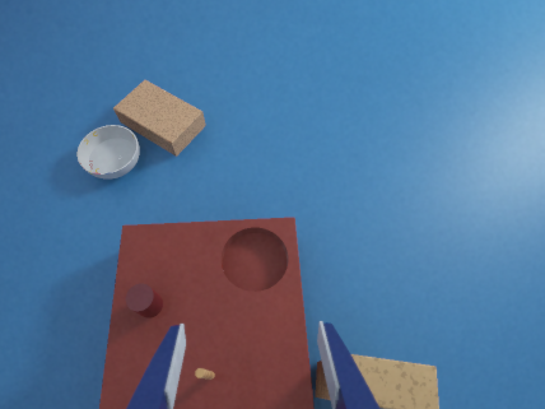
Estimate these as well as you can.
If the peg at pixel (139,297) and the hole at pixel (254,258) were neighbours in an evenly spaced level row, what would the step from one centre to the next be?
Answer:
7 cm.
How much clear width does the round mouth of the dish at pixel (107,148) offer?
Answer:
5 cm.
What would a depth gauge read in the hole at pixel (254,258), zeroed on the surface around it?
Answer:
1 cm.
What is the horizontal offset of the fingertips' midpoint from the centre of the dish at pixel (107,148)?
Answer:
21 cm.
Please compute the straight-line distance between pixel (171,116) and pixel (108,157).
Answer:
7 cm.
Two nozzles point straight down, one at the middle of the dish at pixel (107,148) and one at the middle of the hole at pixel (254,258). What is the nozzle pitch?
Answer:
16 cm.
